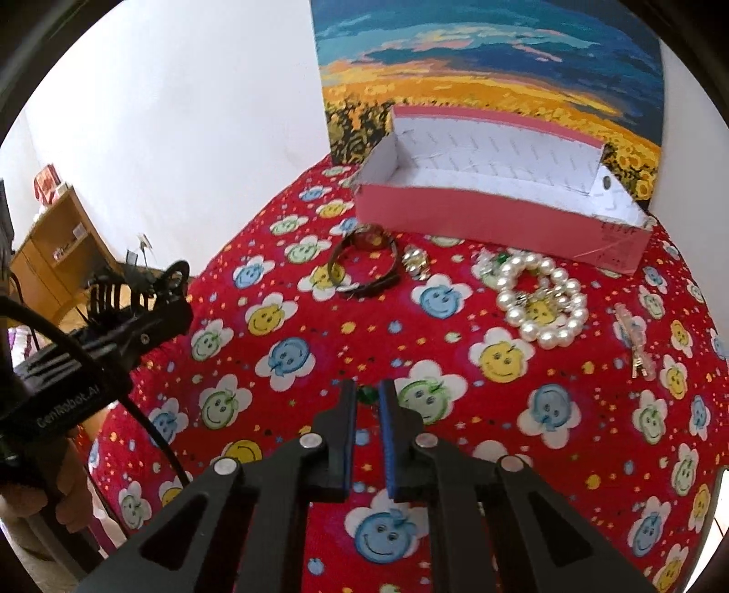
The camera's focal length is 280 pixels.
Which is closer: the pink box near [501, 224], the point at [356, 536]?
point at [356, 536]
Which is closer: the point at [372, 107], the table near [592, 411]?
table near [592, 411]
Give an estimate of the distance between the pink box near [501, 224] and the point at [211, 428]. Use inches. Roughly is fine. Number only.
10
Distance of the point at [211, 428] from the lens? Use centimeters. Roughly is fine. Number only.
15
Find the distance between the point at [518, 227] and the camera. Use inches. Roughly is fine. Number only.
7
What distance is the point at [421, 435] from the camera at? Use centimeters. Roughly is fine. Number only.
7
